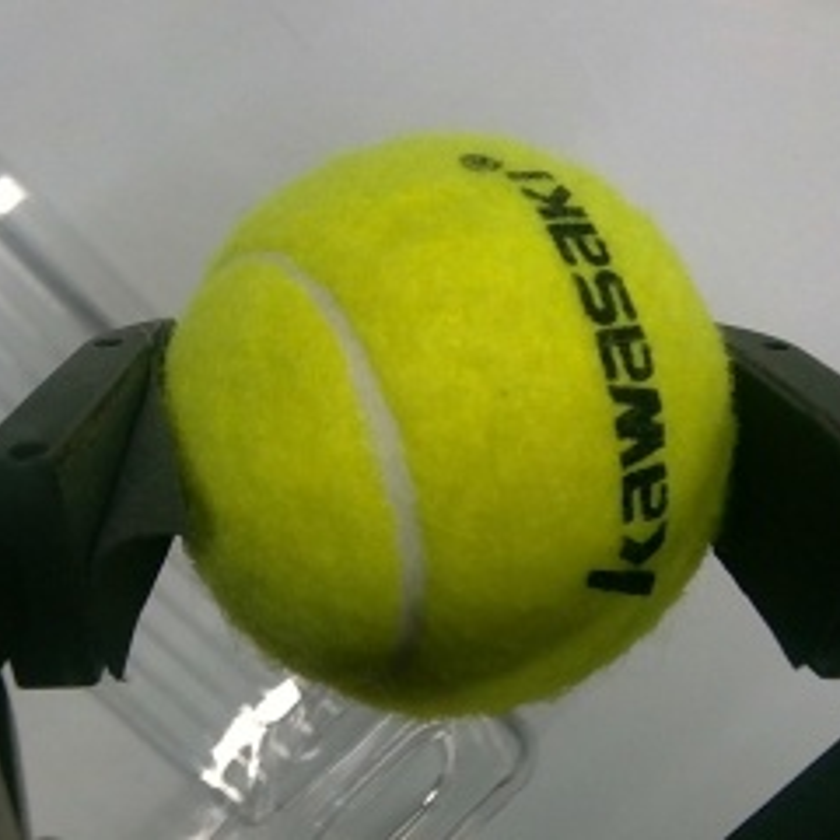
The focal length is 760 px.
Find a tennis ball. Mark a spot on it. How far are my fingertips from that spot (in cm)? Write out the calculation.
Where the fingertips would meet: at (429, 387), depth ≈ 10.8 cm
Tennis ball: at (449, 376), depth ≈ 5.8 cm
Ahead = object depth - fingertip depth = 5.8 - 10.8 = -5.0 cm
Right of the fingertips ≈ -0.1 cm
Down from the fingertips ≈ 0.1 cm
Distance = sqrt(ahead^2 + right^2 + down^2) = sqrt((-5.0)^2 + (-0.1)^2 + 0.1^2) = 5.0 cm
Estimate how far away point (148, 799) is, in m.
0.229
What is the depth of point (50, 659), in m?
0.074
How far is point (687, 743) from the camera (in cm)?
24.5
